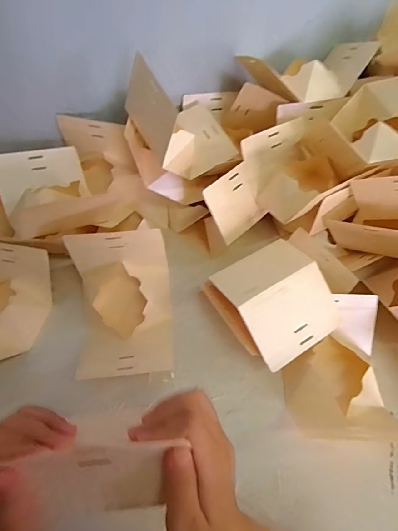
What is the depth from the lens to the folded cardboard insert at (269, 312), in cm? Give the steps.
Edge pixels: (247, 256), (311, 347)
True span across the line of sight ~ 14.7 cm
Span in the image = sqrt((311 - 247)**2 + (347 - 256)**2) = 111 px
Focal length ~ 360 px
Depth = focal length * true span / span in the image = 360 * 14.7 / 111 = 47.7 cm
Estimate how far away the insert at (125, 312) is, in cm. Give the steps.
Edge pixels: (112, 232), (124, 376)
True span across the line of sight ~ 19.3 cm
Span in the image = sqrt((124 - 112)**2 + (376 - 232)**2) = 144 px
Depth = focal length * true span / span in the image = 360 * 19.3 / 144 = 48.2 cm
